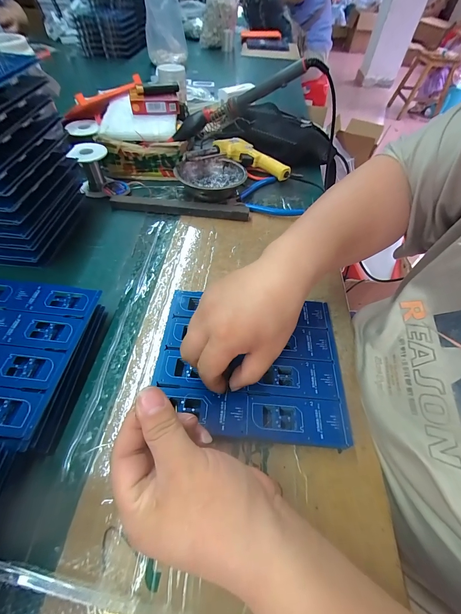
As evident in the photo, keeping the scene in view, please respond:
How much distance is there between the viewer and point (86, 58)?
3.300 feet

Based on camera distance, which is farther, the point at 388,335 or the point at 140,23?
the point at 140,23

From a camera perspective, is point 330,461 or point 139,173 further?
point 139,173

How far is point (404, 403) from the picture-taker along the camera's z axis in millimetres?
243

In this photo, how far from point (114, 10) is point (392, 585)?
1645 mm

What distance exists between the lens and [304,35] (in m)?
1.556

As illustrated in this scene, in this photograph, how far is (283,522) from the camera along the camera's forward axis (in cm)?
16.1

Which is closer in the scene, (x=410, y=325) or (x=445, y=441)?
(x=445, y=441)

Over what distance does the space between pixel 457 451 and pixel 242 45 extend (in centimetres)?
158.6

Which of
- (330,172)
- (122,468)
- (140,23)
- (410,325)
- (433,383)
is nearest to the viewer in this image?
(122,468)

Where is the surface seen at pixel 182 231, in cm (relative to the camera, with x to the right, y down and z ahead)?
(-7.7, -12.1, 42.9)

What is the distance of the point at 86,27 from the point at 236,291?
4.364 feet

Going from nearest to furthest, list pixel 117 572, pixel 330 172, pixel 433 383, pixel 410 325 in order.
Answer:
pixel 117 572 → pixel 433 383 → pixel 410 325 → pixel 330 172

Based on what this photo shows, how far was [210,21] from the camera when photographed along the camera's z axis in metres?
1.093

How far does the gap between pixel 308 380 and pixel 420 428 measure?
0.323ft

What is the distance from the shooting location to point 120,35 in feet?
3.209

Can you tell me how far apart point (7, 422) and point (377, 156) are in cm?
45.6

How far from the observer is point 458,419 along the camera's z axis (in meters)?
0.210

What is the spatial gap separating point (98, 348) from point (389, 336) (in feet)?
1.073

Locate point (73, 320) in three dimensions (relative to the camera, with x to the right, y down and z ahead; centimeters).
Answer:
(-17.3, 1.5, 29.3)

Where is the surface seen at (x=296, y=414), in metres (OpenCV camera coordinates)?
(0.063, 0.103, 0.255)

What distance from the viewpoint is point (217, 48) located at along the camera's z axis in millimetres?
1144

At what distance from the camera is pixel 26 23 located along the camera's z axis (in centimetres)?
106.9
